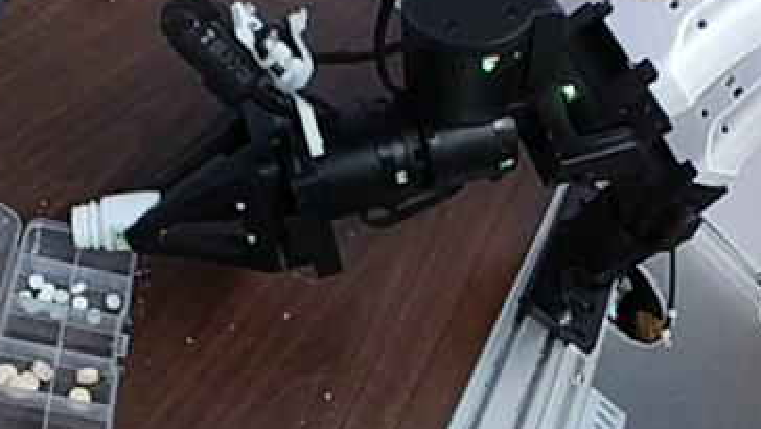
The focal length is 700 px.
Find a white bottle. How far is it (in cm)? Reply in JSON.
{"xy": [101, 224], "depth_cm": 33.6}
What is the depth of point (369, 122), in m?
0.334
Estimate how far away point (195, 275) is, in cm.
40.3
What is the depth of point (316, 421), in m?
0.395
